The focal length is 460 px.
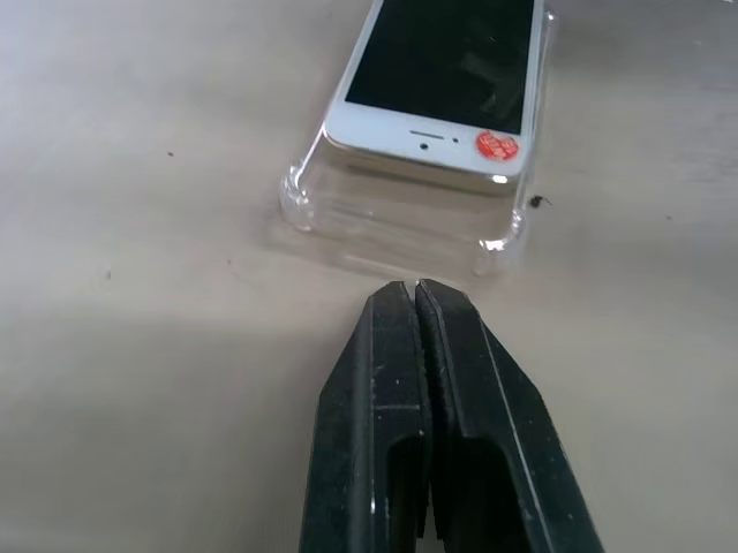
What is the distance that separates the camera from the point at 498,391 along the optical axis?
2.47 inches

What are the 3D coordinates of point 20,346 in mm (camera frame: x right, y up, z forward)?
(-77, -15, 100)

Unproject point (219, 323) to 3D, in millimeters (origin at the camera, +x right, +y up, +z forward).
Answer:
(-34, -10, 103)

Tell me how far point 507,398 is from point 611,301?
0.05 meters

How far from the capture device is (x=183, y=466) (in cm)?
8.1

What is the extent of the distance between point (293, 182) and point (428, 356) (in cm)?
7.2

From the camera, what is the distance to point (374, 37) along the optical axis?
0.14 metres

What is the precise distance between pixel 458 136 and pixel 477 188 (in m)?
0.01

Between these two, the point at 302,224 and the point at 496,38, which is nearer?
the point at 302,224

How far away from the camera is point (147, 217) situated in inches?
4.72

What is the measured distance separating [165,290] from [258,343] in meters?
0.03

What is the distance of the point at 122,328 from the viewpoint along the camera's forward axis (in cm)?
10.2

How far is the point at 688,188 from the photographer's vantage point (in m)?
0.12

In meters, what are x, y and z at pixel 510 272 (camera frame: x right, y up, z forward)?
(0.033, 0.001, 0.108)

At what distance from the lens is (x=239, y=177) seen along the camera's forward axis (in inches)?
5.01

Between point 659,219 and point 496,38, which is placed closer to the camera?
point 659,219

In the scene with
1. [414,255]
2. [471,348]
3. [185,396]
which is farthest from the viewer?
[414,255]

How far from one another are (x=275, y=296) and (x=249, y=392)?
0.02 m

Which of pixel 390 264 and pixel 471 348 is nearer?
pixel 471 348

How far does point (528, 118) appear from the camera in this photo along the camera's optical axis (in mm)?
122

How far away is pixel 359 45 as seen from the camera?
0.14 metres

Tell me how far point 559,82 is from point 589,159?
1.45 inches

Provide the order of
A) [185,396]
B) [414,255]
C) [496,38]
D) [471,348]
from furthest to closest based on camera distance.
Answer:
[496,38]
[414,255]
[185,396]
[471,348]
